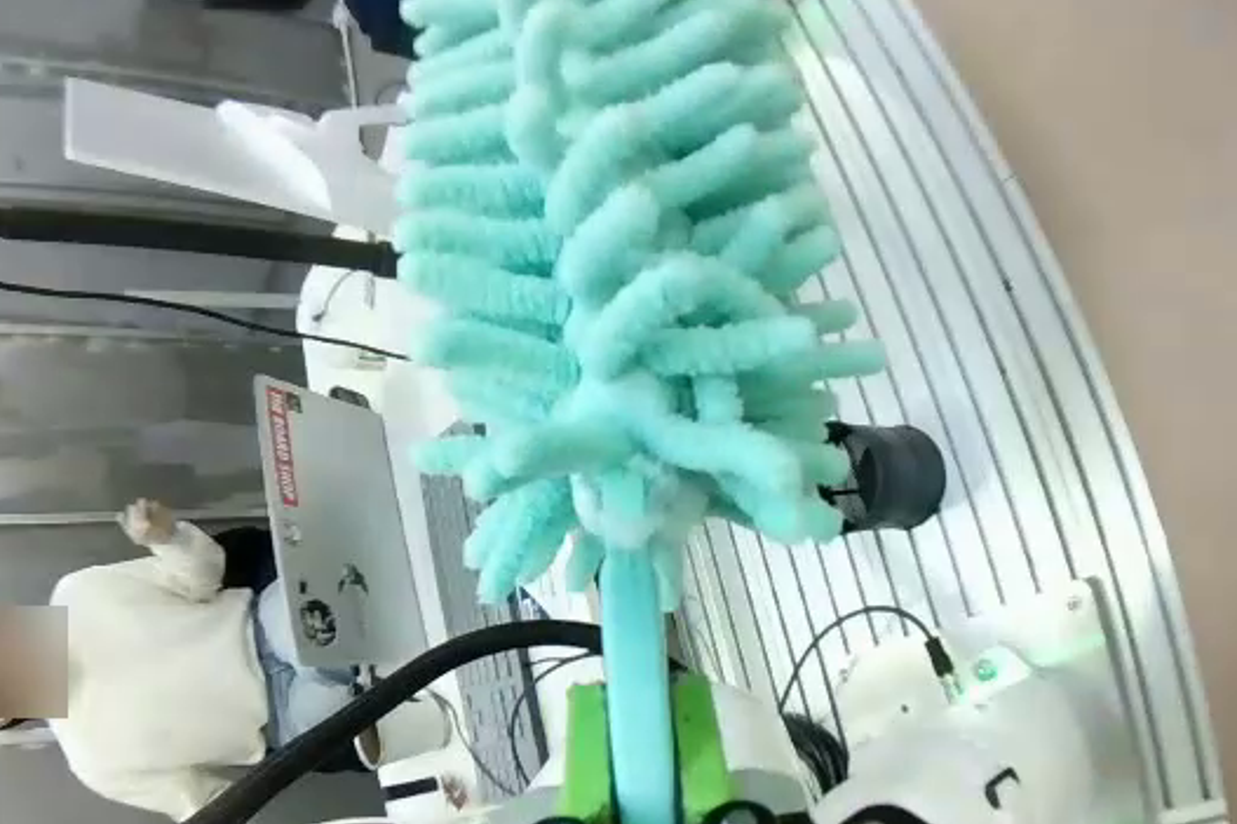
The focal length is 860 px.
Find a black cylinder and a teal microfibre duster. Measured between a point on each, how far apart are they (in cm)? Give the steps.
Black cylinder: at (895, 489), depth ~ 48.0 cm
Teal microfibre duster: at (613, 226), depth ~ 11.2 cm
Difference in the image plane ~ 17.0 cm
Depth difference = 48.0 - 11.2 = 36.8 cm
Straight-line distance = sqrt(difference in the image plane**2 + depth difference**2) = sqrt(17.0**2 + 36.8**2) = 40.5 cm
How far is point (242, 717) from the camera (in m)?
1.547
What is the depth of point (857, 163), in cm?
56.7
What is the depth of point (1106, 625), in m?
0.412
